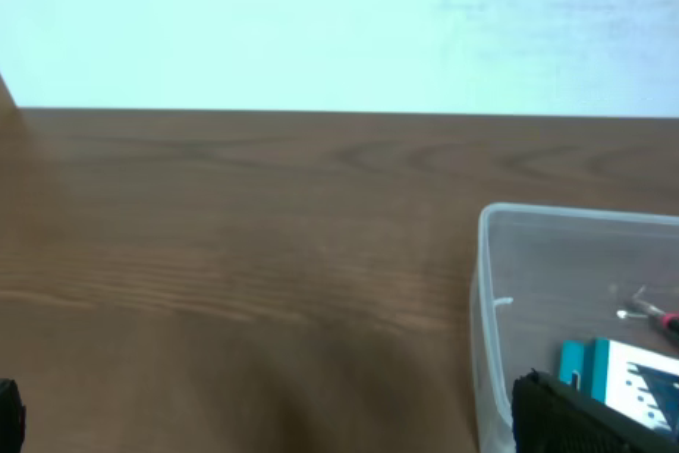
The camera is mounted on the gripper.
The along-axis distance from the fingertips to the container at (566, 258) works out to 29 centimetres.
In the photo, the container is found to the right of the gripper.
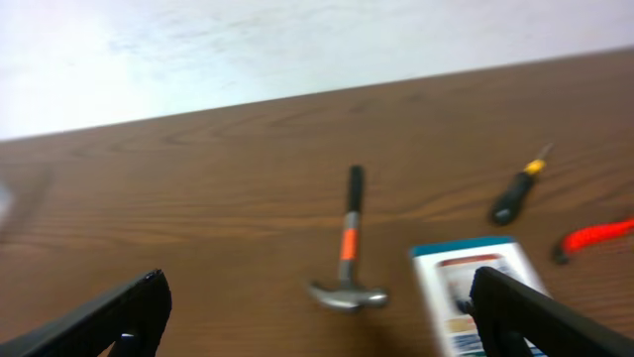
The along-axis distance from the fingertips to the hammer works out to 12 centimetres.
In the photo, the hammer is found to the right of the gripper.
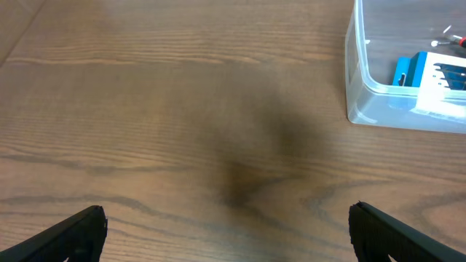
The along-axis distance from the fingertips to the container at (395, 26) works out to 35 centimetres.
In the photo, the container is found to the right of the gripper.
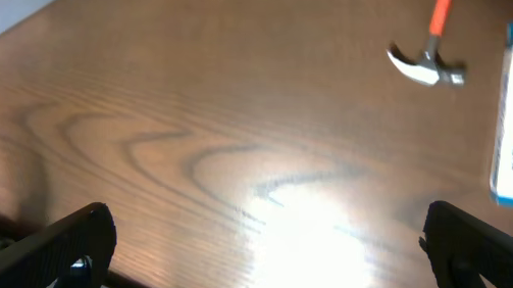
The along-axis distance from the fingertips to the hammer works out to 21 centimetres.
In the photo, the hammer is found to the right of the gripper.
